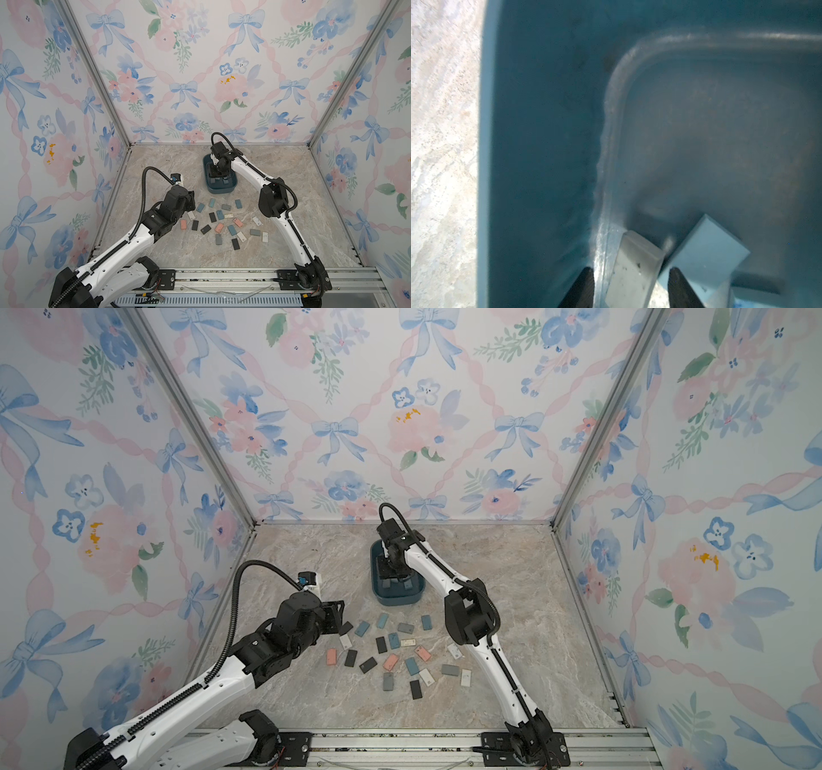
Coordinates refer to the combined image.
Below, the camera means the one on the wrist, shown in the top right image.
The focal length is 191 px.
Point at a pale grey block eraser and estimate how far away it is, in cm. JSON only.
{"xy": [635, 276], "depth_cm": 10.7}
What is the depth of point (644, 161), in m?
0.109
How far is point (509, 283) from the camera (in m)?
0.074
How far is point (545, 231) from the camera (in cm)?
8.7
